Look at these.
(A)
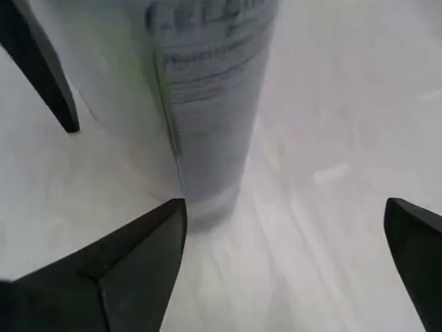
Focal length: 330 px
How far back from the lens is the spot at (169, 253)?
89 millimetres
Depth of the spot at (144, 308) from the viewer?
76 millimetres
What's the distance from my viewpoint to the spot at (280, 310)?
169 millimetres
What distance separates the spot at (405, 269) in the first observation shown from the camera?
90 millimetres
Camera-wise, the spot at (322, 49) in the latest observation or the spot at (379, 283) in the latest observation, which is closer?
the spot at (379, 283) in the latest observation
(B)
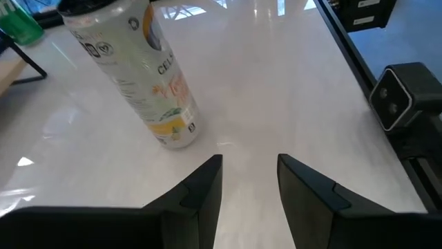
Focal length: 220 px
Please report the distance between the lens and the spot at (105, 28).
133 millimetres
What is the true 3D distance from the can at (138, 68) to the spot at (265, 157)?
143 millimetres
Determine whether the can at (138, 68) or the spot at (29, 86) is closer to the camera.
the can at (138, 68)
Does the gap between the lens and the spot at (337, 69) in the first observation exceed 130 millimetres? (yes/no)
yes
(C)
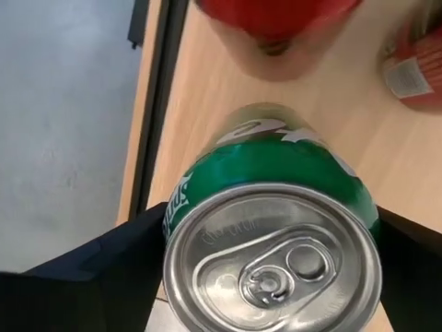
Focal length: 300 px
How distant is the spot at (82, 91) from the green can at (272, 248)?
1131 millimetres
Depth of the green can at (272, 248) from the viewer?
74 millimetres
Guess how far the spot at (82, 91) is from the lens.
1050 millimetres
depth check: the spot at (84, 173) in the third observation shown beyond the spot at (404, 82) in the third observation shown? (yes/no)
yes
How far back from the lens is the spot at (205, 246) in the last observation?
76 millimetres
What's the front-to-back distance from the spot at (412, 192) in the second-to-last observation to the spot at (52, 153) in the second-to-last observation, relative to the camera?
118 millimetres
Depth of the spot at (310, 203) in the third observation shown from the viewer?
71 millimetres
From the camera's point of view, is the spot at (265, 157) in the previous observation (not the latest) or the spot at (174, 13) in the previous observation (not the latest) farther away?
the spot at (174, 13) in the previous observation (not the latest)
